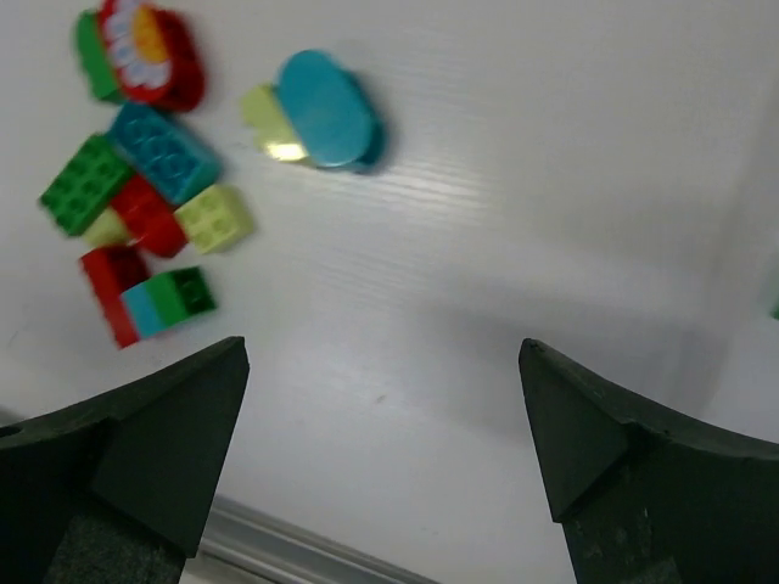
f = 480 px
if the gripper shifts left, is it moving away from the dark green brick located at (95, 173)? Yes or no? Answer: no
Give the horizontal direction the red lego located at (144, 212) has to move in to be centred in the image. Answer: right
Gripper to the right of the little yellow-green brick located at (214, 219)? Yes or no? Answer: yes
Relative to the red lego located at (144, 212), where is the teal-blue lego located at (161, 149) along the camera's left/right, up/down and forward/back axes? Answer: right: 0.6in, up: 1.4in, back: 0.4in
After a forward step of 3in, would the gripper's fingertips sit short of the dark green brick located at (95, 173)? Yes or no? Answer: yes
